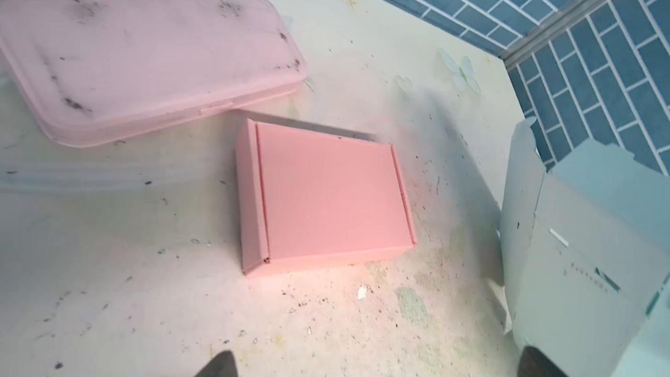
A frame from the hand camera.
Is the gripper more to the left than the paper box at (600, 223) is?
yes
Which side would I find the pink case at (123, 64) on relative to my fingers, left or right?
Left, no doubt.
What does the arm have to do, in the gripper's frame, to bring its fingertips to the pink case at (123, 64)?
Move the gripper 168 millimetres left, 53 millimetres up and 169 millimetres forward.
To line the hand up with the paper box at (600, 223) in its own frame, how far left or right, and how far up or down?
In gripper coordinates, pointing the fingers straight at the paper box at (600, 223) calls for a shift of 162 millimetres right and 42 millimetres down.
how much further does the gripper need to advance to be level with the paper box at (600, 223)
I'd say 127 millimetres.
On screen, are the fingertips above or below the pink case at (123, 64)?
In the frame, the fingertips are below the pink case at (123, 64).
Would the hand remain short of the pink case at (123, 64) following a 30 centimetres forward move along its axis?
no
